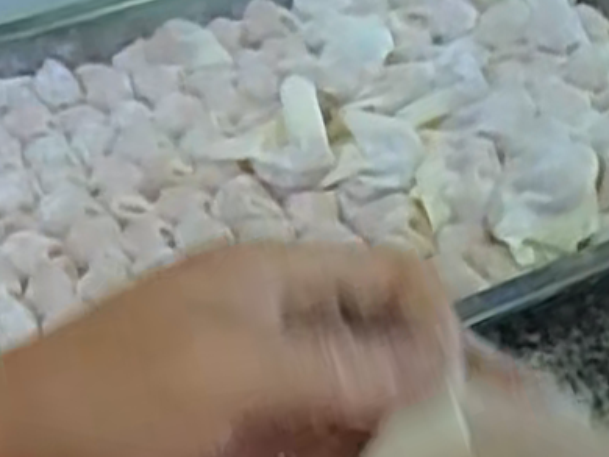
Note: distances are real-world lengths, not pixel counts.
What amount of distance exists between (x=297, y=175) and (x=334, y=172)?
15mm

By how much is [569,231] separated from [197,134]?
16.7 centimetres

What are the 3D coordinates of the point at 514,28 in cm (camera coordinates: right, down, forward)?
(9.1, -8.6, 50.0)

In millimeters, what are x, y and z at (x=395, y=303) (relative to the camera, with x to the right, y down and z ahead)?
(22, 18, 288)

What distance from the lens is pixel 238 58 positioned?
1.824ft

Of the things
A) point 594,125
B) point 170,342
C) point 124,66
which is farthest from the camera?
point 124,66

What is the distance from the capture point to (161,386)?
9.98 inches

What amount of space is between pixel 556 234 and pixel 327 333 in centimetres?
17.2

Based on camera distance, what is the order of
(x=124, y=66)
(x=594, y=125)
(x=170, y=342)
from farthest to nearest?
(x=124, y=66) > (x=594, y=125) > (x=170, y=342)

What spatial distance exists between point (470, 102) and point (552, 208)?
62mm

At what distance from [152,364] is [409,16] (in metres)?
0.324

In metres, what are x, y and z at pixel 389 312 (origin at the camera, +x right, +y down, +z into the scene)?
(0.021, 0.020, 0.286)

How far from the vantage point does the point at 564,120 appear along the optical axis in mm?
446

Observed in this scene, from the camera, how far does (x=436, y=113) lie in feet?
1.514

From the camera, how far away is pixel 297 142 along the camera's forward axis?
0.453 m

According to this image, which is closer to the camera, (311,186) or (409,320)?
(409,320)

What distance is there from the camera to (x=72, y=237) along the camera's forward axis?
44.4 cm

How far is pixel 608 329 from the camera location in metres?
0.444

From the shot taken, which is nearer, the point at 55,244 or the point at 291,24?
the point at 55,244

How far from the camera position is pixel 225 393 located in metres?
0.259

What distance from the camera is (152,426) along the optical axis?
0.259 meters

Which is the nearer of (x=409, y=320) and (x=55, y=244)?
(x=409, y=320)

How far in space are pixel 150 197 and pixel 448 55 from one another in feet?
0.457
